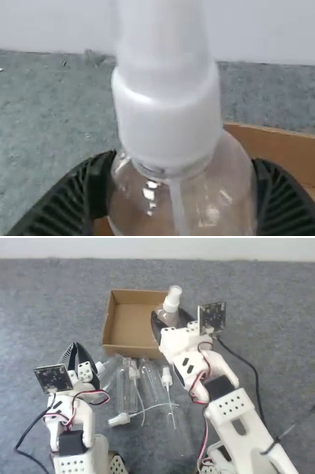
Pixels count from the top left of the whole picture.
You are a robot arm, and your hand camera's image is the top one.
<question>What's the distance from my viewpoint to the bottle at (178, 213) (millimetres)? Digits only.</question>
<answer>108</answer>
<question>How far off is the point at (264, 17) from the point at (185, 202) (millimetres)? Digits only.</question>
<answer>401</answer>
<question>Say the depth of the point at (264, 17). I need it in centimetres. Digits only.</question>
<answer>46.5</answer>
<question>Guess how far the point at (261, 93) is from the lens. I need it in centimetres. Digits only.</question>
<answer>44.6</answer>
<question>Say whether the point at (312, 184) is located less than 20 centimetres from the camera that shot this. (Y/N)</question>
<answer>N.</answer>
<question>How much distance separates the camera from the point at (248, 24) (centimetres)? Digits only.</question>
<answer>48.0</answer>
